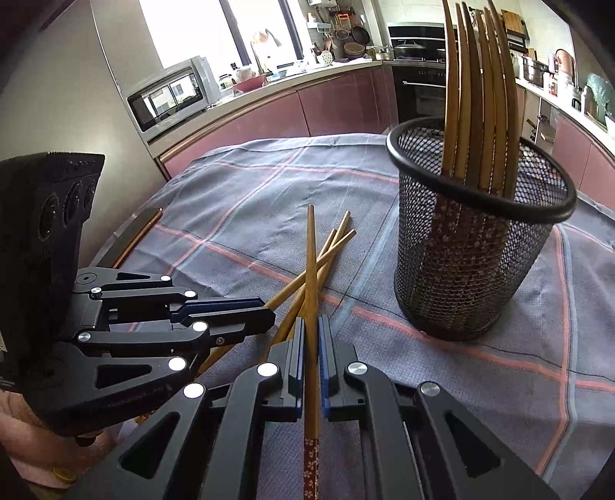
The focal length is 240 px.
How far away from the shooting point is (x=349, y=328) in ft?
0.455

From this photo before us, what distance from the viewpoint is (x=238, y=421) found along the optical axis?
5.5 centimetres

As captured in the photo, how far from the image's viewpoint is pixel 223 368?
0.138 meters

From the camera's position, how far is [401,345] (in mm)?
122

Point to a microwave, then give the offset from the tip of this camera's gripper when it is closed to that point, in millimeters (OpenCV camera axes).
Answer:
(169, 96), offset (-522, -670, 465)

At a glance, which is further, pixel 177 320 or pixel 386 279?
pixel 386 279

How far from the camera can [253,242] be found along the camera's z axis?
211 millimetres

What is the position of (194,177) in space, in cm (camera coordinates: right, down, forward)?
(-19.9, -15.4, 35.5)

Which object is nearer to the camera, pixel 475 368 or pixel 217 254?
pixel 475 368

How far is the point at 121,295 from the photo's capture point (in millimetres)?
106

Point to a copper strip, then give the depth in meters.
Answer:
(138, 239), 0.289 meters

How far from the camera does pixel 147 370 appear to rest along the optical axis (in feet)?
0.244

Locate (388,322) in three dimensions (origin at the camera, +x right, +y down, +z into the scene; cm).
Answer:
(4.8, 3.4, 13.3)

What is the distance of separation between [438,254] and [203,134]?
79.1 cm

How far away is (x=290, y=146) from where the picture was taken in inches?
13.63

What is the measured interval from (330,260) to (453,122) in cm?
12.5

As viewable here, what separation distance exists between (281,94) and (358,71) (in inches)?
37.07

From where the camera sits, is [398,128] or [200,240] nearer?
[398,128]

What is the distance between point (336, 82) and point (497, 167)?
4.879 ft
